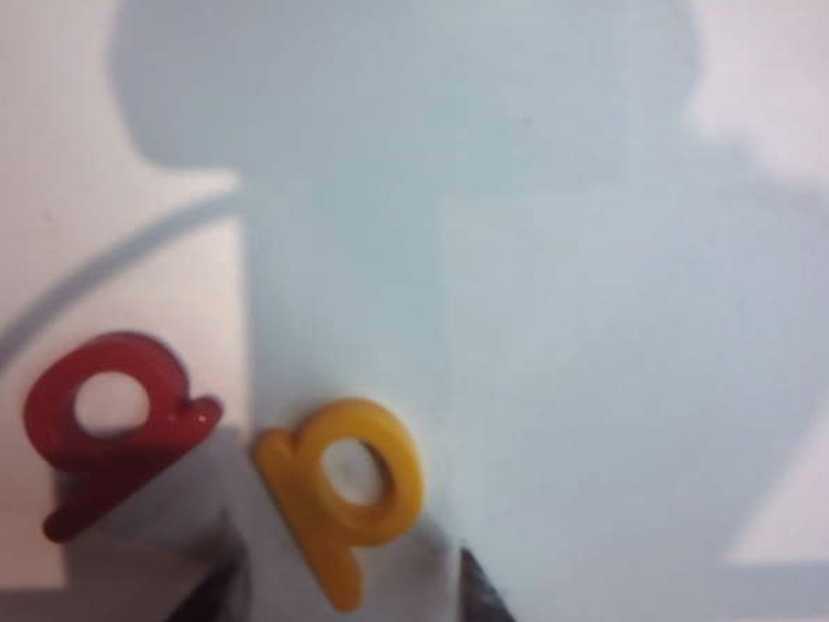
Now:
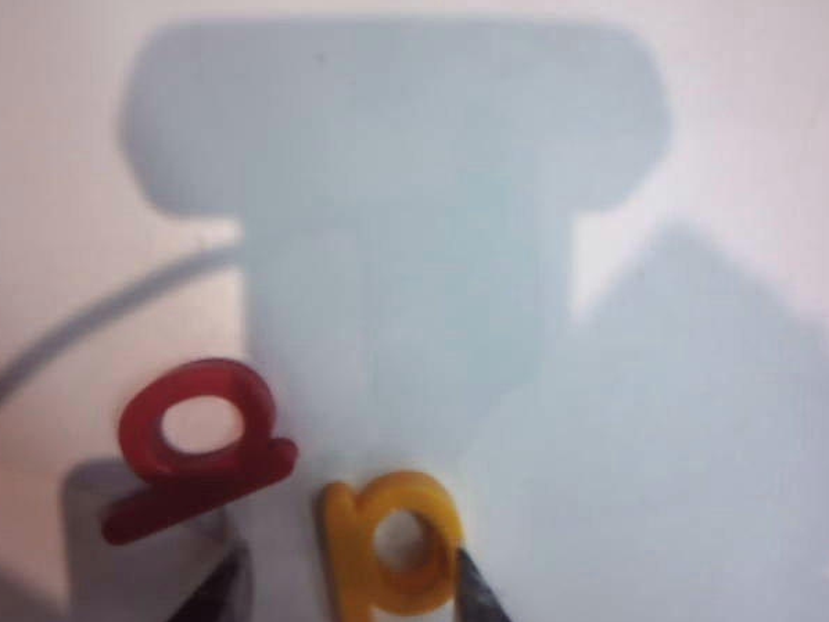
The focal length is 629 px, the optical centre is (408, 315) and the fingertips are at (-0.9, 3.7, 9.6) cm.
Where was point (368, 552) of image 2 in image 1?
[318, 489]
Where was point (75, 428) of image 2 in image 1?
out of view
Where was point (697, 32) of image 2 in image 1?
out of view
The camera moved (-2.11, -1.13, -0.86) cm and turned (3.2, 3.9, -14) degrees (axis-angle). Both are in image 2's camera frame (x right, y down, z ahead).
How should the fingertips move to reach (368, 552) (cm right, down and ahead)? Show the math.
Match in image 1: (318, 489)
Lens distortion: small
Corrected for the turn = (318, 489) rotated by (-3.2, -3.9, 14) degrees = (227, 497)
Disparity in x = 227 - 368 = -141 px
Pixels from centre = 227 - 408 = -181 px
Depth = (focal length * move right - pixels from centre * move ahead) / disparity = (629 * (-2.11) - (-181) * (-0.86)) / (-141) = (-1327.19 - 155.66) / (-141) = -1482.85 / (-141) = 10.5 cm
Right of the camera = (x - centre x) * depth / focal length = (368 - 408) * 10.5 / 629 = -0.7 cm
Down from the camera = (y - centre y) * depth / focal length = (552 - 315) * 10.5 / 629 = 4.0 cm
From the fingertips = (right, down, depth) - fingertips = (-0.7, 4.0, 10.5) - (-0.9, 3.7, 9.6) = (0.2, 0.3, 0.9) cm
Would closing now pinch that exact spot? maybe
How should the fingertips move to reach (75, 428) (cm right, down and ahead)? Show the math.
Match in image 1: out of view, so can't triangulate
Estimated depth ~ 10.0 cm
Right of the camera = (x - centre x) * depth / focal length = (75 - 408) * 10.0 / 629 = -5.3 cm
Down from the camera = (y - centre y) * depth / focal length = (428 - 315) * 10.0 / 629 = 1.8 cm
From the fingertips = (right, down, depth) - fingertips = (-5.3, 1.8, 10.0) - (-0.9, 3.7, 9.6) = (-4.4, -1.9, 0.4) cm
Would closing now pinch that exact spot? maybe
